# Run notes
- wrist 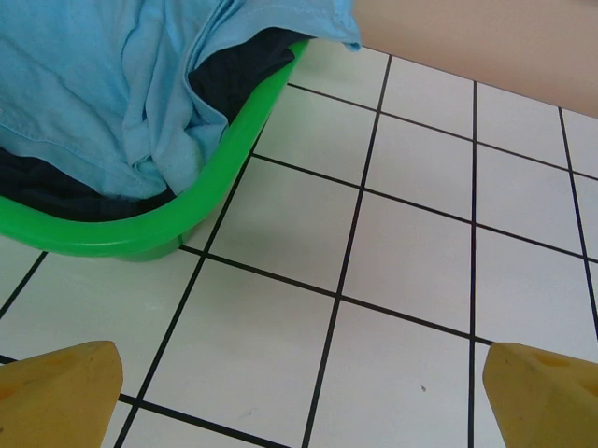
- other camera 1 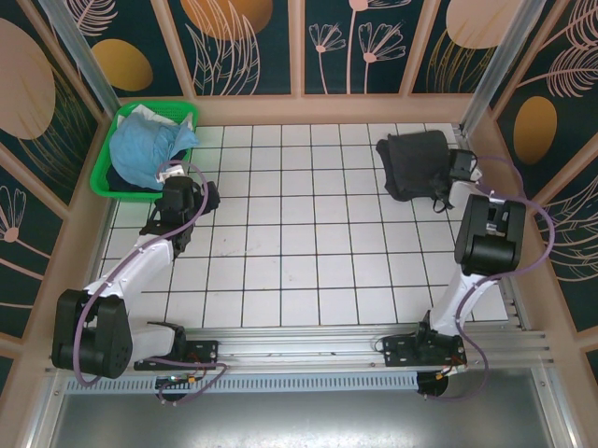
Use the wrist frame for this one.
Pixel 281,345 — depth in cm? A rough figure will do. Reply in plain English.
The camera is 24 cm from pixel 281,345.
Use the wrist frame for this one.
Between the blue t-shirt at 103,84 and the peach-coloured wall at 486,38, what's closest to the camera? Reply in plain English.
Pretty sure it's the blue t-shirt.
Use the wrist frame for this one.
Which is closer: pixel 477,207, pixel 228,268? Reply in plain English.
That would be pixel 228,268.
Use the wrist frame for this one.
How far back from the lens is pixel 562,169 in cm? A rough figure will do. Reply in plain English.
I'd estimate 36 cm.
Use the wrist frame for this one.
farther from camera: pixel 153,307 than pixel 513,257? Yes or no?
no
